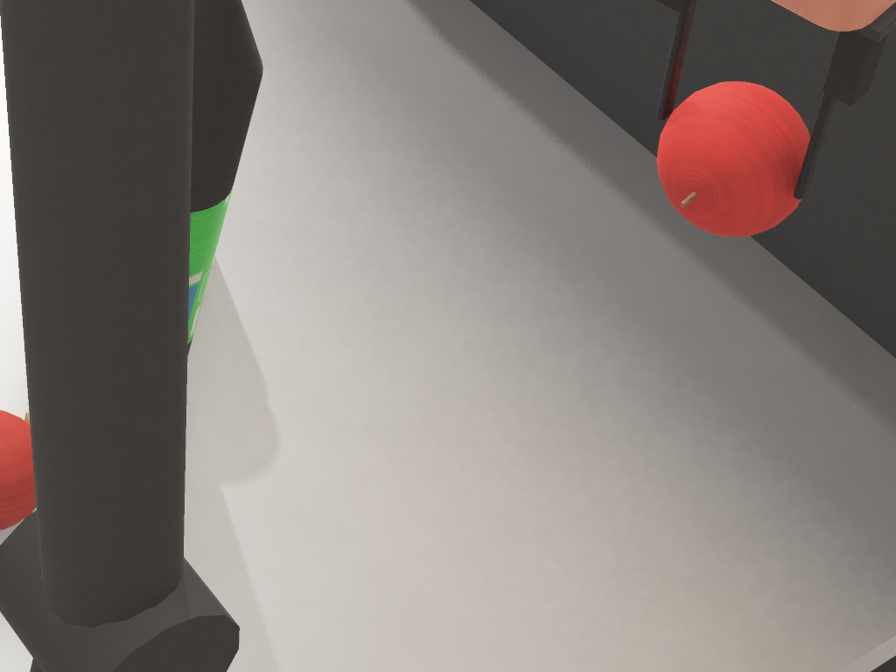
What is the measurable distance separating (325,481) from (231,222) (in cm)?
25.1

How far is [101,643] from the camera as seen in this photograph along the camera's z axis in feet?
2.557

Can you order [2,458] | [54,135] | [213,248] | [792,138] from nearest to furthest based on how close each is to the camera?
[54,135] → [792,138] → [2,458] → [213,248]

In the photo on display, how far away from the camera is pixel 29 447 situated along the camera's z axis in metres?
1.044

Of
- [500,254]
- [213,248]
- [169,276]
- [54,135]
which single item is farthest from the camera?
[500,254]

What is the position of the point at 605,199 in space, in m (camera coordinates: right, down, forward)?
(0.123, -0.107, 1.503)

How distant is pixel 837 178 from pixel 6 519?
2.312 feet

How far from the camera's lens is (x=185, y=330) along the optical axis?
69.3 centimetres

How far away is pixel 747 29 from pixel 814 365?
266 millimetres

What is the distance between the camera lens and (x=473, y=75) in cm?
158.9

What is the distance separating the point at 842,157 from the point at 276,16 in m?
0.473

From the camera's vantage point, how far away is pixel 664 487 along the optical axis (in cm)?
126.1

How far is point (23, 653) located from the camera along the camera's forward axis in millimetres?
1012

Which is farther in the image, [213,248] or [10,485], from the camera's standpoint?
[213,248]

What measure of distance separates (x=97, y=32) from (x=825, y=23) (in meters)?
0.354

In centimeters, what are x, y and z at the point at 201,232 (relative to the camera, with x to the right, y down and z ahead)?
(-14.1, -5.9, 109.9)

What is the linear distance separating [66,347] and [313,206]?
28.83 inches

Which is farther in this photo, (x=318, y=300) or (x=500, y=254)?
(x=500, y=254)

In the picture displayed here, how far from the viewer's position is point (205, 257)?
1.121m

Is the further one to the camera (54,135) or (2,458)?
(2,458)

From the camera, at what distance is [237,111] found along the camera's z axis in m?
1.051

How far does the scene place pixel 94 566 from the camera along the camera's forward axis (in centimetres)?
75.2

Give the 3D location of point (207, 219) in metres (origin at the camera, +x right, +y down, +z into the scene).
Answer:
(-0.137, -0.067, 1.095)
